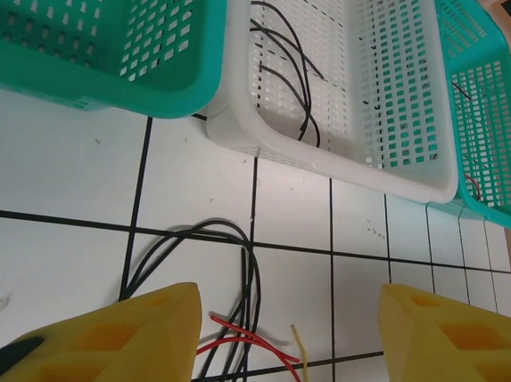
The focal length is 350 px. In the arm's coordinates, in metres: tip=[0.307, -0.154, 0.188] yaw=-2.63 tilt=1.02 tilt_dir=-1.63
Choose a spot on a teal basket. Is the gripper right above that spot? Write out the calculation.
Teal basket: at (116, 31)
Where the gripper would land: (100, 296)
Gap right in the image ≈ -0.023 m, after correcting for the viewing angle (in raw pixels, the point is right of the landing spot)
Gap up in the image ≈ 0.186 m
Image right, in the arm's axes = (cos(yaw), sin(yaw)) = (cos(-2.63), sin(-2.63)) = (-0.872, -0.490)
Image up, in the arm's axes = (-sin(yaw), cos(yaw)) = (0.490, -0.872)
Move = gap right * image right + gap up * image up = -0.023 * (-0.872, -0.490) + 0.186 * (0.490, -0.872) = (0.111, -0.151) m
Target = tip + move = (0.307, -0.154) + (0.111, -0.151) = (0.418, -0.305) m
Length of the move = sqrt(0.111^2 + (-0.151)^2) = 0.187 m
Lined up (within 0.02 m)? 0.187 >= 0.02, so no
